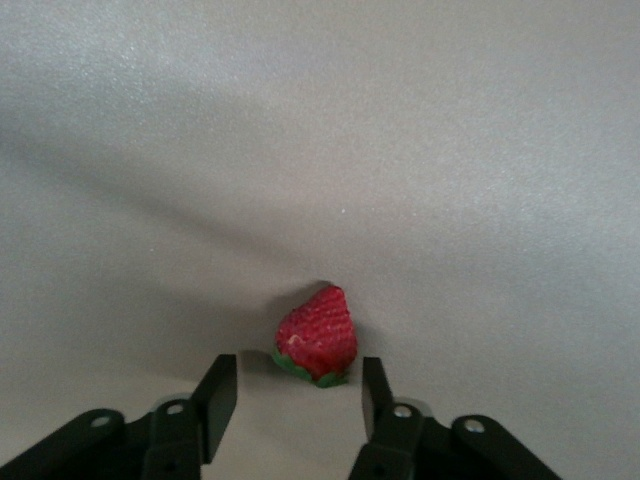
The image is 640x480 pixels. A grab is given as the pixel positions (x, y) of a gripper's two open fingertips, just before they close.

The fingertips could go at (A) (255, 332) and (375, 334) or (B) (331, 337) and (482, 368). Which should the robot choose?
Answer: A

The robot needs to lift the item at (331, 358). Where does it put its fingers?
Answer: [[247, 334], [382, 328]]

